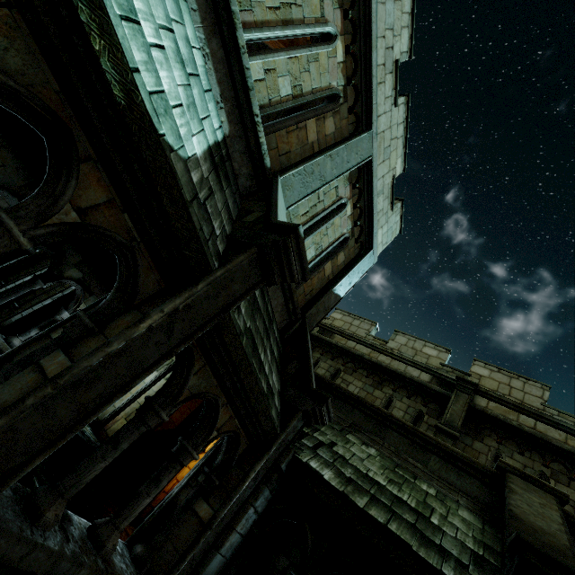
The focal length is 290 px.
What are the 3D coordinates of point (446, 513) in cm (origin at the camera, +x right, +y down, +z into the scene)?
(250, 354, 451)

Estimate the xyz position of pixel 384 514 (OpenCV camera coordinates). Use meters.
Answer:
(1.39, 3.26, 4.13)

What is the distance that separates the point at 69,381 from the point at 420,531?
15.7 feet

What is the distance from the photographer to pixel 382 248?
925cm

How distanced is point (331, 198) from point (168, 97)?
476cm

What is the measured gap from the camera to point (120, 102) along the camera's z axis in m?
1.94

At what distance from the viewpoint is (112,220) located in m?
2.32

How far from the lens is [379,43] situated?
609cm

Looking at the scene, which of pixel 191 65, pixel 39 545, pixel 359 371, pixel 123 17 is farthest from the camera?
pixel 359 371

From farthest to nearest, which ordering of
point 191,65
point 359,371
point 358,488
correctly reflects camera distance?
1. point 359,371
2. point 358,488
3. point 191,65

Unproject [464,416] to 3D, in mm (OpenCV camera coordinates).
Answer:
(5555, 4057, 9047)

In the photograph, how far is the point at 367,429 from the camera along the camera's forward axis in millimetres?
6426

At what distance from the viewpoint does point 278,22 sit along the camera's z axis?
436cm

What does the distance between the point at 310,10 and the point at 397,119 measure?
384 cm

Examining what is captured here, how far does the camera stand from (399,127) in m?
7.79

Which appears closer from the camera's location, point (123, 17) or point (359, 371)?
point (123, 17)

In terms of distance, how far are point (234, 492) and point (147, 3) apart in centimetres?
546

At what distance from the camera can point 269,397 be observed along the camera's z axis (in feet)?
14.5

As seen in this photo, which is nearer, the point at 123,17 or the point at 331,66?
the point at 123,17

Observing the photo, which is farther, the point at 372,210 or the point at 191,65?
the point at 372,210

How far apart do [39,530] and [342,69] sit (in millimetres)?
7933

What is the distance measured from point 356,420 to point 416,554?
9.18 ft

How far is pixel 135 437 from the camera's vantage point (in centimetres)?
307
